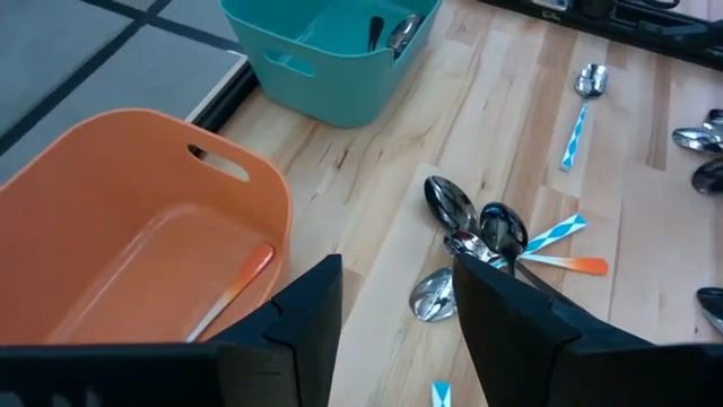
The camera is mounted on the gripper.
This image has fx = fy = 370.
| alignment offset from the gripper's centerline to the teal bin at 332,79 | 2 inches left and 2 inches up |
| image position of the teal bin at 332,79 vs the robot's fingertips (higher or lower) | higher |
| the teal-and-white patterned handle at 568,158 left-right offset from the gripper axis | 9 inches right |
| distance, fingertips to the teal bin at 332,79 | 11 inches |
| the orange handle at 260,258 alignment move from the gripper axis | 4 inches left and 4 inches down |
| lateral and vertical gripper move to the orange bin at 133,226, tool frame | 9 inches left and 3 inches down |
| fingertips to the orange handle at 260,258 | 10 inches |
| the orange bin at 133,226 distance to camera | 13 inches |
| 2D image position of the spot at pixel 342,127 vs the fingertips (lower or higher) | higher |
